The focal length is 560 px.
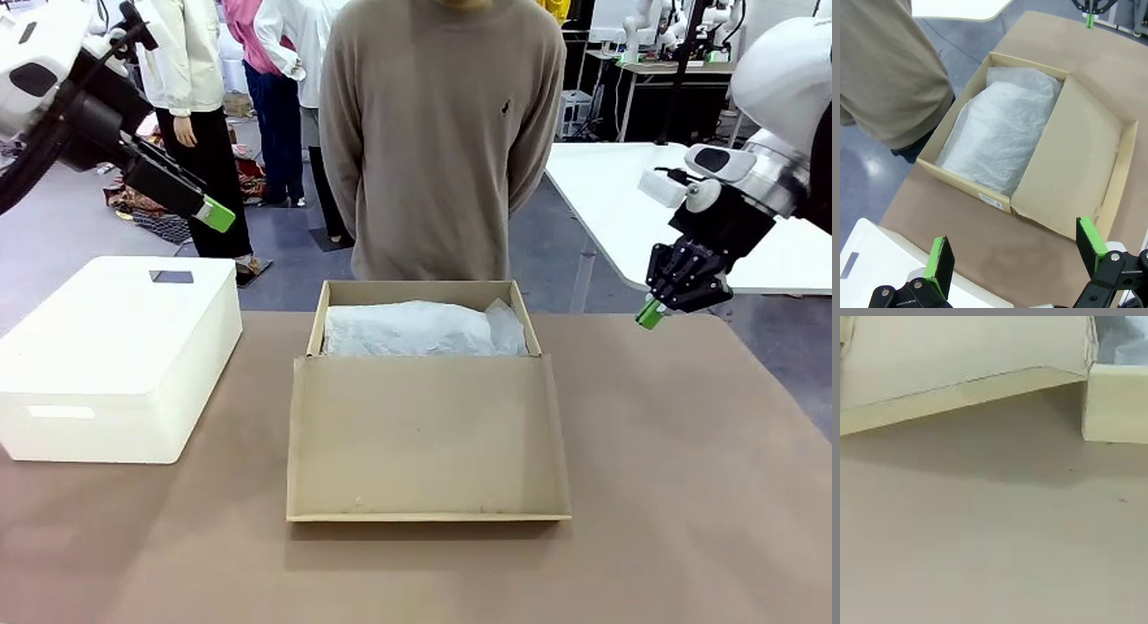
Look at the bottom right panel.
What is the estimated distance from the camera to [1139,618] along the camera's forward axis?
310mm

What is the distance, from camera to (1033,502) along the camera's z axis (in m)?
0.341

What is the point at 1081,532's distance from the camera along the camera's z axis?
33.0cm

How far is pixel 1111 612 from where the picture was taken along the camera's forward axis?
316 mm

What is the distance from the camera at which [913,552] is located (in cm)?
35.3

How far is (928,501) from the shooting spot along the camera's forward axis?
357 millimetres

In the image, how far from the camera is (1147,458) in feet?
1.071

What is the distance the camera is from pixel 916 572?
350mm

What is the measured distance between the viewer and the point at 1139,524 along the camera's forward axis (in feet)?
1.052
